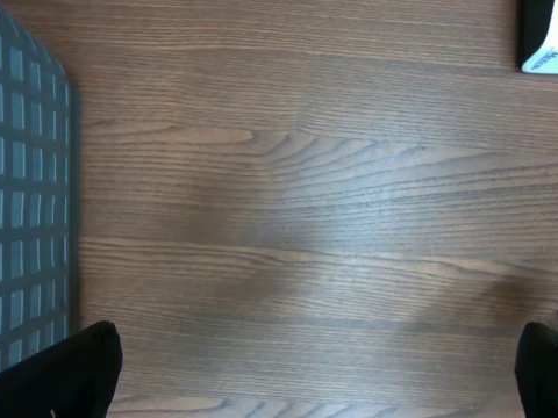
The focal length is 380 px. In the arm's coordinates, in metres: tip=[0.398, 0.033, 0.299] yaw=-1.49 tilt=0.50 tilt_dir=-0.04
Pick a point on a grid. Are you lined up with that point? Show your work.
Grid: pixel (6, 202)
Spot straight below the gripper: (292, 252)
Offset right in the image ≈ -0.201 m
Offset up in the image ≈ 0.042 m
Image right, in the arm's axes = (cos(yaw), sin(yaw)) = (cos(-1.49), sin(-1.49)) = (0.081, -0.997)
Image up, in the arm's axes = (-sin(yaw), cos(yaw)) = (0.997, 0.081)
Move = offset right × image right + offset up × image up = -0.201 × (0.081, -0.997) + 0.042 × (0.997, 0.081) = (0.026, 0.204) m
Goal = tip + move = (0.398, 0.033) + (0.026, 0.204) = (0.424, 0.237) m
Distance to move = √(0.026² + 0.204²) = 0.206 m
Lined up (within 0.02 m)? 0.206 ≥ 0.02, so no
